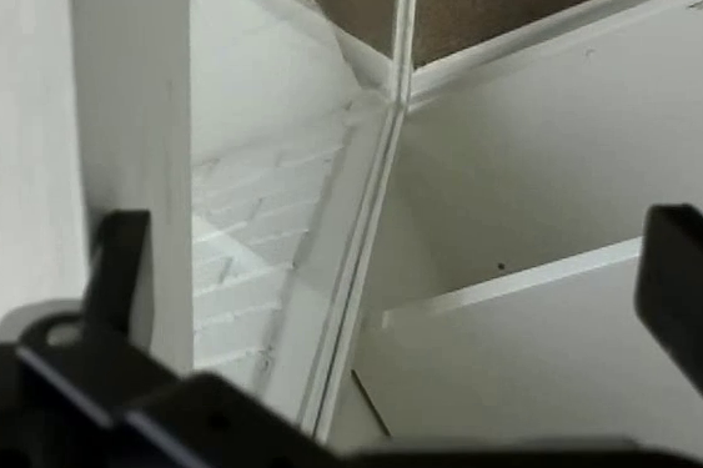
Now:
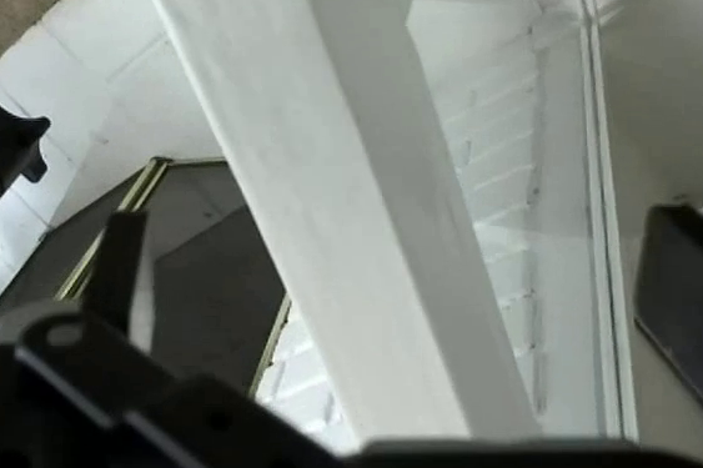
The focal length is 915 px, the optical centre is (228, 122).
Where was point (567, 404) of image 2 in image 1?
hidden
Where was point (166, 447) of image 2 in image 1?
on the gripper
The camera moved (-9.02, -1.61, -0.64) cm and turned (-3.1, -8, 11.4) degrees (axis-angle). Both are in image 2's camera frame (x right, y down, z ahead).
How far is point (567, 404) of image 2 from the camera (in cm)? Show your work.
Match in image 1: hidden, so can't triangulate
Depth: about 69.4 cm
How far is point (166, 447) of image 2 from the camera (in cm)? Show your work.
Match in image 1: it moves with the camera, so can't triangulate
Depth: about 8.8 cm
